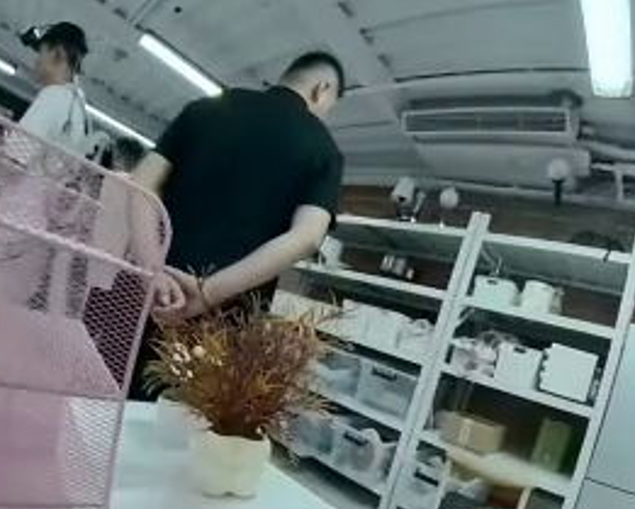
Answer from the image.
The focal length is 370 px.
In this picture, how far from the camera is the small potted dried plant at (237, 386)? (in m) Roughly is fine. 0.44 m.
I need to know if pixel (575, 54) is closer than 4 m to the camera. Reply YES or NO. YES.
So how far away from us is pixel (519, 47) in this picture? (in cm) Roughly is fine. 194 cm.
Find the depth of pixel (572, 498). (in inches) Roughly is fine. 49 in.
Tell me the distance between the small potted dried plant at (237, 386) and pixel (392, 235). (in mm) 2502 mm.
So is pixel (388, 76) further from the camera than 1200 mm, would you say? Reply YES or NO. YES.
